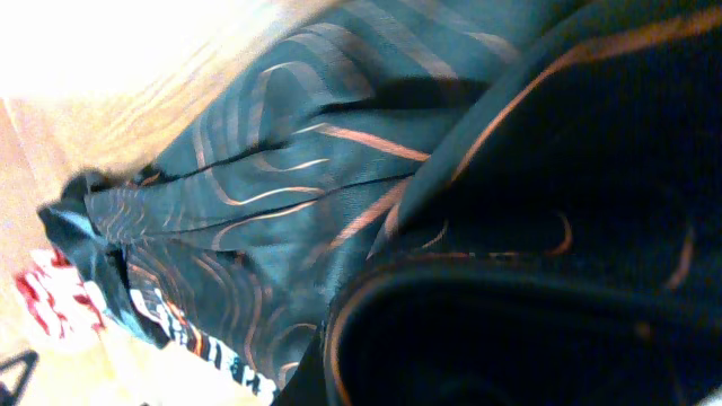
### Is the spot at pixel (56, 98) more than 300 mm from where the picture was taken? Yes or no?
yes

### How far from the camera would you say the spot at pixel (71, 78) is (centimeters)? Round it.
34 cm

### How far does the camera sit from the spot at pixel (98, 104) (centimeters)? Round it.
30 cm

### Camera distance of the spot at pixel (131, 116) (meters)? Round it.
0.26 m

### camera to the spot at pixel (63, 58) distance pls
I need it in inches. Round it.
13 in

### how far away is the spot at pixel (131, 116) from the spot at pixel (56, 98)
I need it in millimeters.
244 mm

